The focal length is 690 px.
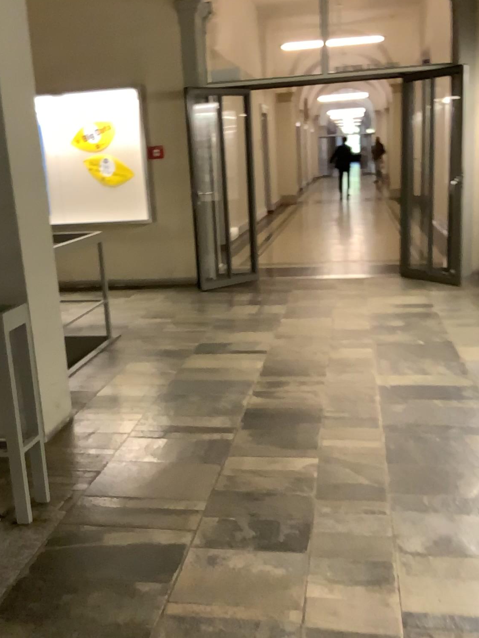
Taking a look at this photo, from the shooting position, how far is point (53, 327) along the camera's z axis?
380cm

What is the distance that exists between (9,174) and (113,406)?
1.52 m

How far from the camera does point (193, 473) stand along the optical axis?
3.19 metres

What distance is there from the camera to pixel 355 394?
411 centimetres

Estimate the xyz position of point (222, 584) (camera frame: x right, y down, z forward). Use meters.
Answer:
(-0.06, 0.91, 2.35)

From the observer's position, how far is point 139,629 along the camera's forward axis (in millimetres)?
2154

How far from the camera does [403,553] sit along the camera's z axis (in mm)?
2490

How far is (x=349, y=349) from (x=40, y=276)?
7.51 feet

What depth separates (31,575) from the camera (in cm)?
246

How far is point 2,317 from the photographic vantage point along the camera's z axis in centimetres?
270

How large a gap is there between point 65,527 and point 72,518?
7cm

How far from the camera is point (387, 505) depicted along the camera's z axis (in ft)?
9.27

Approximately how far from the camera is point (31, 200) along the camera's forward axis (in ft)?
11.9

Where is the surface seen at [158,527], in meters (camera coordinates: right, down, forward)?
(-0.32, 0.83, 2.74)

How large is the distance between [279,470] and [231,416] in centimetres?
73

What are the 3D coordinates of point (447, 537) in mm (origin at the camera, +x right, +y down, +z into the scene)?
(775, 813, 2580)
